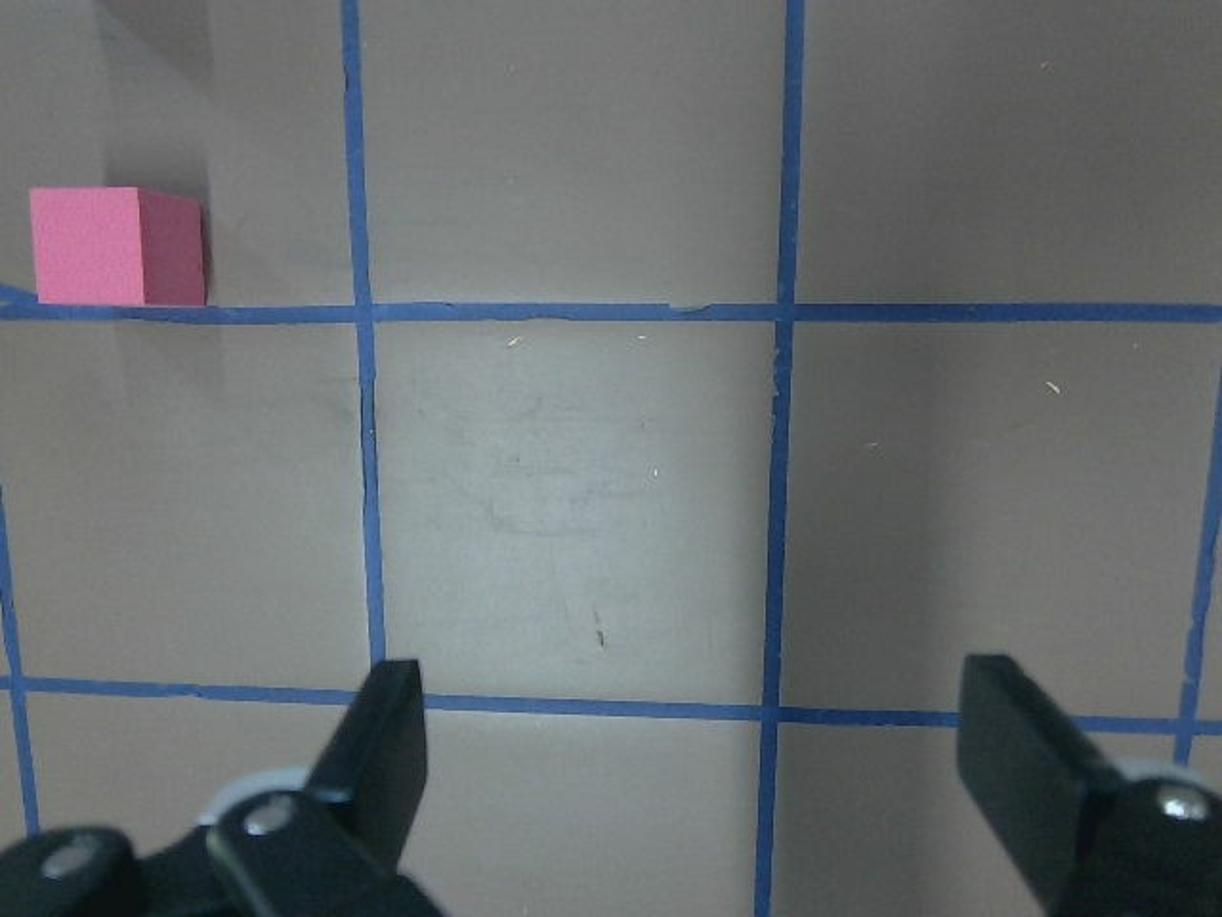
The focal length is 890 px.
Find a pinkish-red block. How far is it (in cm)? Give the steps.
Location: (111, 247)
Endpoints: (118, 188), (118, 304)
Apparent size = 304 - 188 = 116 px
True size ~ 5.9 cm
Distance from the camera = focal length * true size / apparent size = 890 * 5.9 / 116 = 45.3 cm
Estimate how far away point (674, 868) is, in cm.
55.9
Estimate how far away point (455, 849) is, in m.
0.57
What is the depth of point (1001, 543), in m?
0.51
